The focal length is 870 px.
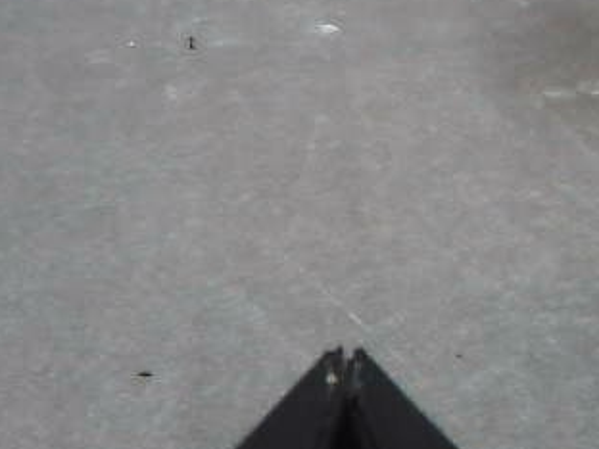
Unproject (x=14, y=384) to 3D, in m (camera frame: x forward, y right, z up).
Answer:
(0.280, -0.089, -0.050)

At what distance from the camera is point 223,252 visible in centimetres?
32.8

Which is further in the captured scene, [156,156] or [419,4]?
[419,4]

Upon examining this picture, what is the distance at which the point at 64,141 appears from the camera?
1.300 ft

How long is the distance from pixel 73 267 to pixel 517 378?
163mm

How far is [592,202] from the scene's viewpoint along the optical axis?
34.4cm

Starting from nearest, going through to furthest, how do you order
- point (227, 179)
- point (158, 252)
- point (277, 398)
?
point (277, 398)
point (158, 252)
point (227, 179)

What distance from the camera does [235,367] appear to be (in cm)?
28.1

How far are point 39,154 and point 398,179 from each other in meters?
0.157

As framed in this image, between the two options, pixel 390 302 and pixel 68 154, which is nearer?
pixel 390 302

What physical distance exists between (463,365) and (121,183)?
0.167 meters

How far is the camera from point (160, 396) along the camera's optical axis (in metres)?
0.273

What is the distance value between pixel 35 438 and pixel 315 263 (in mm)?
112

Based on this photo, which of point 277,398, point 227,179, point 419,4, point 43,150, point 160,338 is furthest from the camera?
point 419,4

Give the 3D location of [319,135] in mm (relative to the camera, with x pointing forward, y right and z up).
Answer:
(393, 9, 41)

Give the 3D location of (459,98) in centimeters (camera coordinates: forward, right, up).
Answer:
(41.5, 7.7, 6.1)

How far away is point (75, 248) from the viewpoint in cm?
33.4

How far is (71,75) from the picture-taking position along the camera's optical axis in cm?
44.7

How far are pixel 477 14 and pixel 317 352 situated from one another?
0.926 feet

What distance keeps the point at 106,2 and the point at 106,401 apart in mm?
317

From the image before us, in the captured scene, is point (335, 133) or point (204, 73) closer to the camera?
point (335, 133)

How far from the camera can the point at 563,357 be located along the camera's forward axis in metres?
0.278

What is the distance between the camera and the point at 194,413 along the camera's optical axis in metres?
0.267
